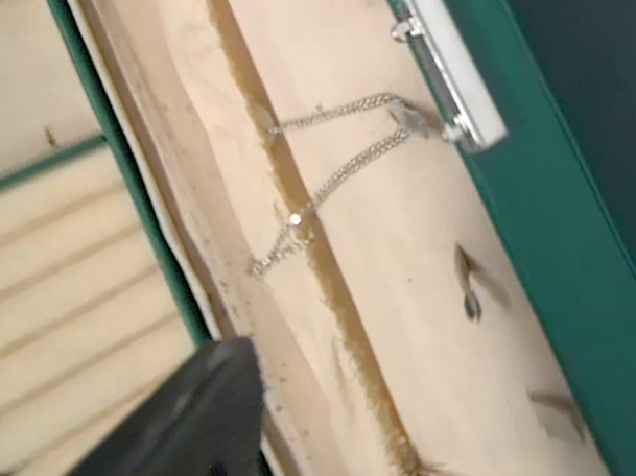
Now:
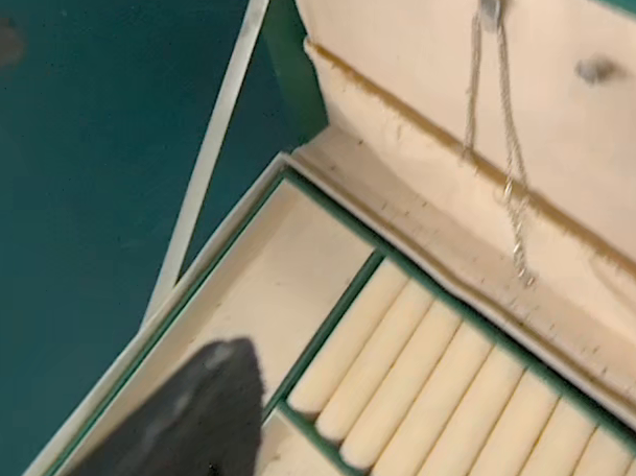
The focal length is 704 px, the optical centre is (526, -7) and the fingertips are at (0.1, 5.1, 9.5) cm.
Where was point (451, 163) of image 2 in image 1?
[246, 121]
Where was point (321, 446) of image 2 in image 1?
out of view
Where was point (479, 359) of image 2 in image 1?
[154, 321]
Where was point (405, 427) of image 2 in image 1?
[28, 351]
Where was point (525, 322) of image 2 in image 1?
[228, 313]
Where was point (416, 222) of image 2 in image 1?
[167, 125]
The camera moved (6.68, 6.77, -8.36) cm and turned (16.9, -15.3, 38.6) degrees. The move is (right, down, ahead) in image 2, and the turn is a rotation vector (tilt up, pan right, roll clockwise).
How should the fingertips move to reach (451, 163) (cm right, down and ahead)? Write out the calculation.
Match in image 1: (246, 121)
Lens distortion: small
Corrected for the turn = (246, 121) rotated by (-16.9, 15.3, -38.6) degrees = (633, 431)
Parallax in y = 431 − 163 = 268 px
Pixels from centre = 431 − (-7) = 438 px
Depth = (focal length × move down − pixels from centre × move ahead) / parallax = (704 × 6.77 − 438 × (-8.36)) / 268 = (4766.08 − (-3661.68)) / 268 = 8427.76 / 268 = 31.4 cm
Right of the camera ≈ -3.4 cm
Down from the camera ≈ 7.1 cm
Offset = (right, down, depth) − fingertips = (-3.4, 7.1, 31.4) − (0.1, 5.1, 9.5) = (-3.5, 2.0, 21.9) cm
Between the fingers? no
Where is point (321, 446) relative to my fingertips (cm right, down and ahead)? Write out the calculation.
Match in image 1: out of view, so can't triangulate
Estimated depth ≈ 28.5 cm
Right of the camera ≈ -8.4 cm
Down from the camera ≈ 17.2 cm
Offset = (right, down, depth) − fingertips = (-8.4, 17.2, 28.5) − (0.1, 5.1, 9.5) = (-8.5, 12.1, 19.0) cm
Between the fingers? no
